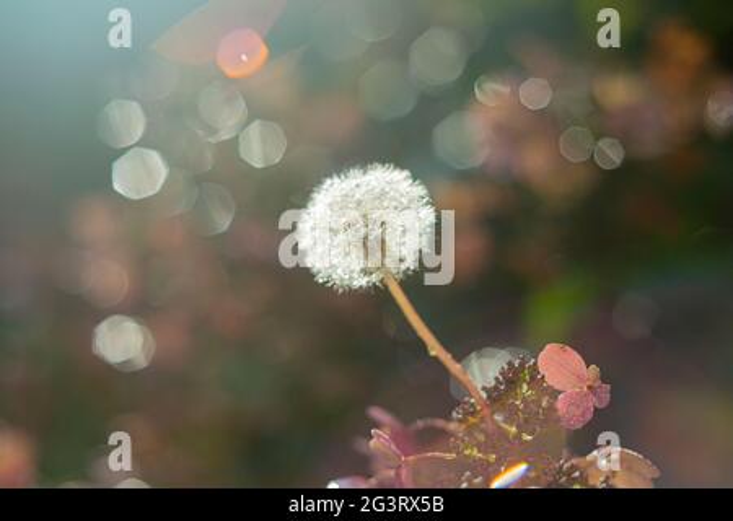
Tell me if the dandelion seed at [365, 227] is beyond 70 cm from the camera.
No.

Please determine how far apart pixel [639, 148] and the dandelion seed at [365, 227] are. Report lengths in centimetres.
22.0 cm.

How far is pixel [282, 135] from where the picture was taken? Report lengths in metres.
0.597 m.

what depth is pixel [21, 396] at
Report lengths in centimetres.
59.2 cm.

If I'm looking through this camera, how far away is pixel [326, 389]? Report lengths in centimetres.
58.2 cm.

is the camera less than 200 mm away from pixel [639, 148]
No.

